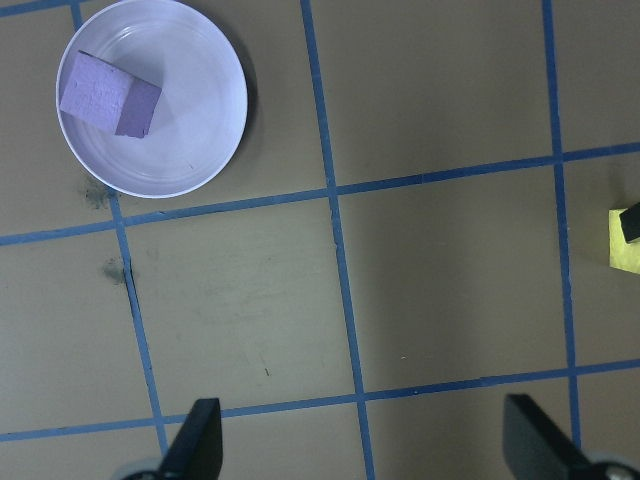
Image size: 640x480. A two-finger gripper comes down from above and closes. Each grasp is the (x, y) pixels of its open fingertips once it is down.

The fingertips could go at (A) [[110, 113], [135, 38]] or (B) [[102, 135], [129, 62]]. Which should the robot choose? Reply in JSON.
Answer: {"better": "B", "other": "finger_hits_object"}

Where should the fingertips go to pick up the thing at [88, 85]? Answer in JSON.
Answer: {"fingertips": [[100, 135], [121, 58]]}

